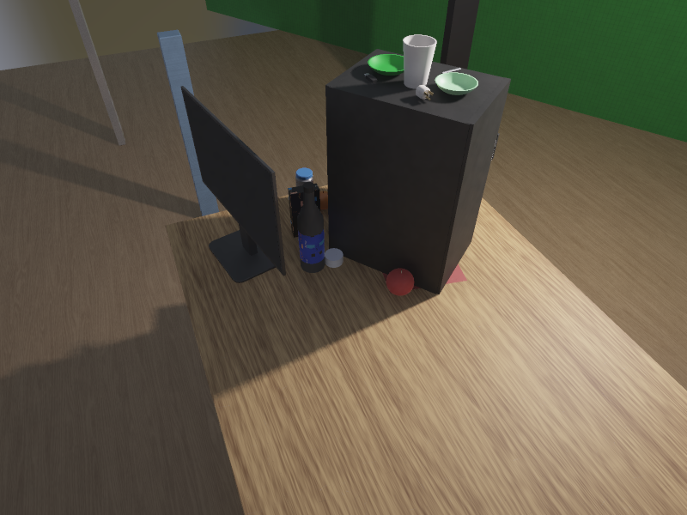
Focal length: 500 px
the point at (416,269)-the cup at pixel (417,59) closer to camera:
The cup at pixel (417,59)
depth reading for the cap at pixel (333,257):
5.0 ft
farther from viewpoint the point at (373,235) vs the bowl at pixel (456,83):
The point at (373,235)
the point at (390,334) distance from viewpoint:
4.4 ft
depth of the point at (219,168):
4.7 ft
how much farther the point at (282,202) is than the point at (453,129):
2.2 ft
camera range to the point at (293,208):
5.1 ft
